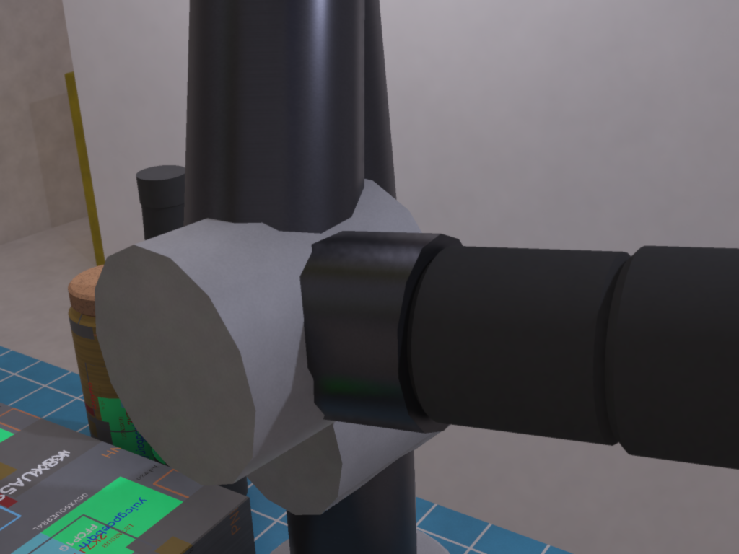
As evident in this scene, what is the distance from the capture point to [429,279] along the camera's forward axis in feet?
1.007

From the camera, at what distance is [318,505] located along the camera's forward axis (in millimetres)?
443

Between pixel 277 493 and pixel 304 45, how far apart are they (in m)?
0.222

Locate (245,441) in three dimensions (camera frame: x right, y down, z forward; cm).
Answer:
(-4.0, 5.4, 31.4)

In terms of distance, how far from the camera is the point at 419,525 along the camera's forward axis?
625 mm

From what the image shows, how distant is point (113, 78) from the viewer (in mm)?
990

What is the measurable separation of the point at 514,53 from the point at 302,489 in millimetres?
414

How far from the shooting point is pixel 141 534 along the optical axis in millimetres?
540

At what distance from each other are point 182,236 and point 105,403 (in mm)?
358

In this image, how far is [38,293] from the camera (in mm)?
2844

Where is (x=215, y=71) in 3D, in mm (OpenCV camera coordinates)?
(-55, -74, 347)

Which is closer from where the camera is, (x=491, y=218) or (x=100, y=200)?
(x=491, y=218)

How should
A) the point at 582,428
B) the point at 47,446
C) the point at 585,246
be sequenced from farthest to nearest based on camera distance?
the point at 585,246 → the point at 47,446 → the point at 582,428

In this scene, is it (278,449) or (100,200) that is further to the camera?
(100,200)

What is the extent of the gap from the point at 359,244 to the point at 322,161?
0.037 m

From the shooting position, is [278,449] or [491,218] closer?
[278,449]

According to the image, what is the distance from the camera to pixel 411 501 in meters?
0.493

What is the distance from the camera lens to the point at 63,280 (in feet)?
9.598

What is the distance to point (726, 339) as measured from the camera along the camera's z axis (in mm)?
256

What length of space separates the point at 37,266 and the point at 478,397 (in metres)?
2.949

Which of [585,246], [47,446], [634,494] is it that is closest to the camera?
[47,446]

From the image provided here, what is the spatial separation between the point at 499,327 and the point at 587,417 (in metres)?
0.037

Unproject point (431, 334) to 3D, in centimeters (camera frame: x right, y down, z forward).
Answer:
(1.9, 1.8, 29.9)
